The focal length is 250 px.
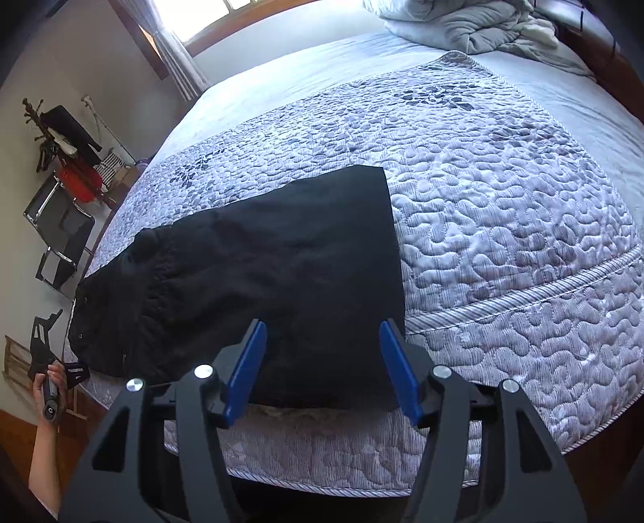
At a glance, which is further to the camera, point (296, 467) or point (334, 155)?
point (334, 155)

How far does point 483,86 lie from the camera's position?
1.133ft

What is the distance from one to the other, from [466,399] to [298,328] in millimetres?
131

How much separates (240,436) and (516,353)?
10.60 inches

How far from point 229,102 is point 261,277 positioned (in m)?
1.019

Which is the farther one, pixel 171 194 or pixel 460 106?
pixel 171 194

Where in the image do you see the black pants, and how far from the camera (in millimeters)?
(257, 274), 208 millimeters

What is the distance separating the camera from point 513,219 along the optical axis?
199mm

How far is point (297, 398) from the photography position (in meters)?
0.159

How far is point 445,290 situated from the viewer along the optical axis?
0.205 meters

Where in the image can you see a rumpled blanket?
(462,24)

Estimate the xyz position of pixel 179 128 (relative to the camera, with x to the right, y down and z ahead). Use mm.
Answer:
(-709, -666, 929)

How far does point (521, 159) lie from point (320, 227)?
0.284 metres

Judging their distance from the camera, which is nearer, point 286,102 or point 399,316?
point 399,316

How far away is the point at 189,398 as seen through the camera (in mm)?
61

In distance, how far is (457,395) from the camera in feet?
0.205

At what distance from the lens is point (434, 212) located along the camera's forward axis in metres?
0.239

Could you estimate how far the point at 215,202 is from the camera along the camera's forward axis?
0.402m

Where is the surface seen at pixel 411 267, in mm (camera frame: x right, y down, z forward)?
(83, 3, 225)
